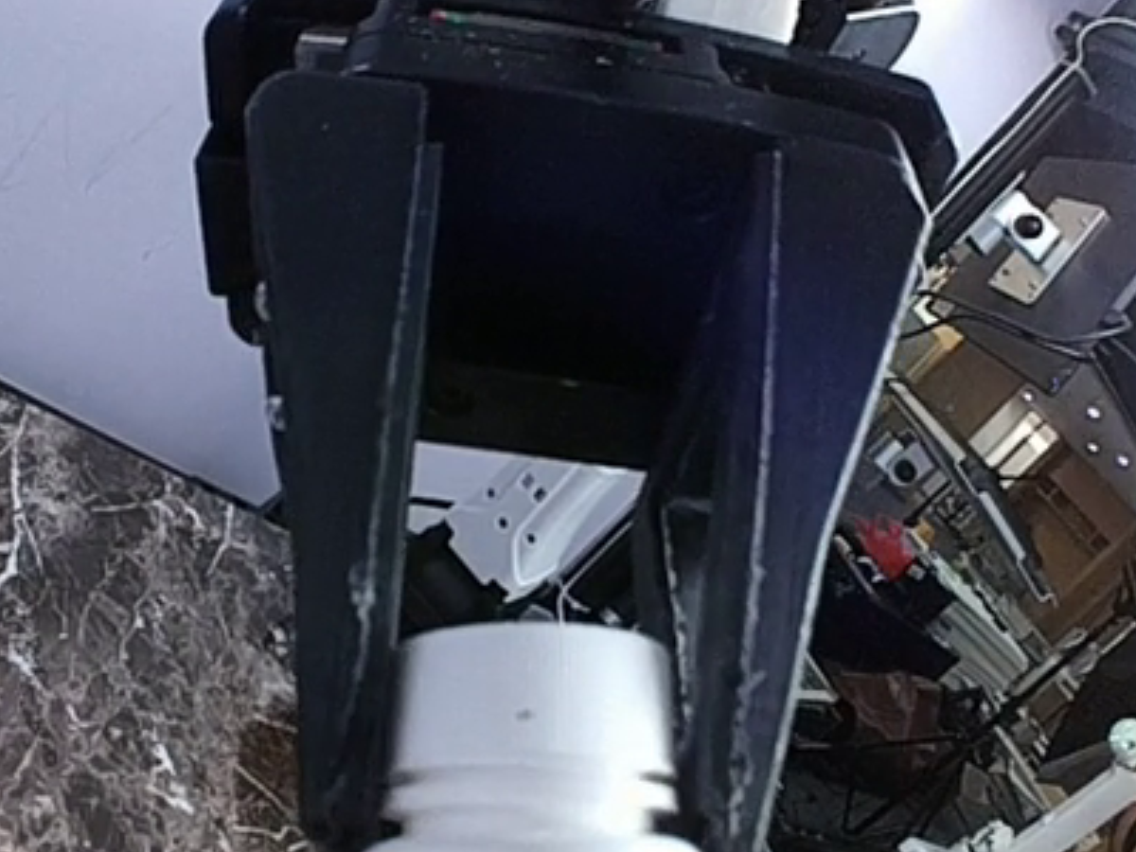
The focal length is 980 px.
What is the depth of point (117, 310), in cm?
67.6
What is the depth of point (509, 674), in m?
0.08
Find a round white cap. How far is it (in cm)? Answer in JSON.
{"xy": [526, 697], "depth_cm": 8.1}
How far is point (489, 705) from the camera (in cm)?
8.1
